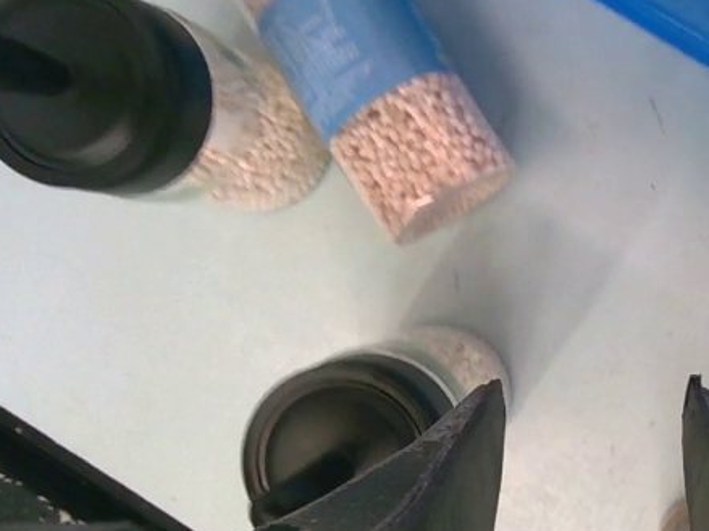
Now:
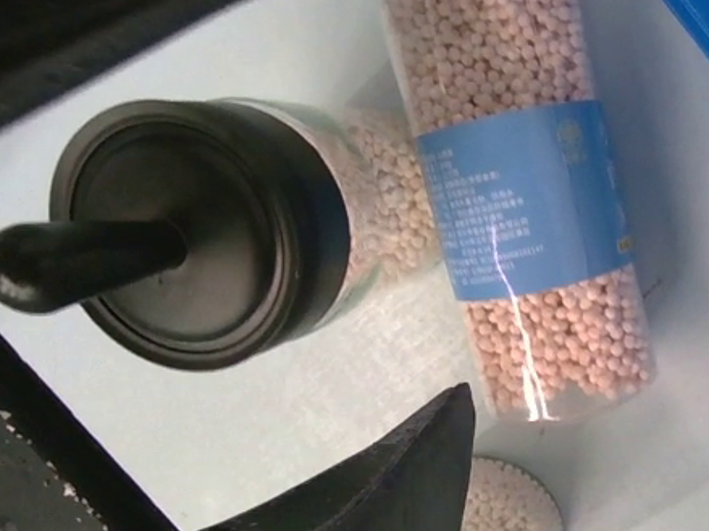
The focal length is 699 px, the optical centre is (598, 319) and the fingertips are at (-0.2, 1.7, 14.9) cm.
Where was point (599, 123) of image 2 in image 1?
out of view
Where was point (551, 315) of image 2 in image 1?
[404, 127]
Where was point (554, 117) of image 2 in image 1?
out of view
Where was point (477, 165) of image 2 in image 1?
[302, 17]
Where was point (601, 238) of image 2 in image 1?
[418, 49]
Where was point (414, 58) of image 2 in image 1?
out of view
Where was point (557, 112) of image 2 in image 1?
out of view
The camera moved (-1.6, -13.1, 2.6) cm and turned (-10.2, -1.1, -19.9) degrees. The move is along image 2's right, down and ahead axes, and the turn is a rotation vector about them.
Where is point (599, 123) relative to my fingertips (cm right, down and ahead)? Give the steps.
In image 1: out of view, so can't triangulate
Estimated depth: about 20.6 cm
Right of the camera = (x - centre x) * depth / focal length = (599 - 598) * 20.6 / 699 = 0.0 cm
Down from the camera = (y - centre y) * depth / focal length = (123 - 319) * 20.6 / 699 = -5.8 cm
From the fingertips = (right, down, depth) - fingertips = (0.0, -5.8, 20.6) - (-0.2, 1.7, 14.9) = (0.2, -7.5, 5.7) cm
Between the fingers? no
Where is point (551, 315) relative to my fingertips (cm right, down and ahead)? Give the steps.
In image 1: (404, 127)
Lens distortion: small
Without the rotation = (404, 127) rotated by (10.2, 1.1, 19.9) degrees = (509, -70)
Disparity in y = -70 - 315 = -385 px
Pixels from centre = -70 - 319 = -389 px
Depth = (focal length * move down - pixels from centre * move ahead) / disparity = (699 * (-13.1) - (-389) * 2.6) / (-385) = (-9156.9 - (-1011.4)) / (-385) = -8145.5 / (-385) = 21.2 cm
Right of the camera = (x - centre x) * depth / focal length = (551 - 598) * 21.2 / 699 = -1.4 cm
Down from the camera = (y - centre y) * depth / focal length = (315 - 319) * 21.2 / 699 = -0.1 cm
From the fingertips = (right, down, depth) - fingertips = (-1.4, -0.1, 21.2) - (-0.2, 1.7, 14.9) = (-1.2, -1.8, 6.3) cm
Between the fingers? no
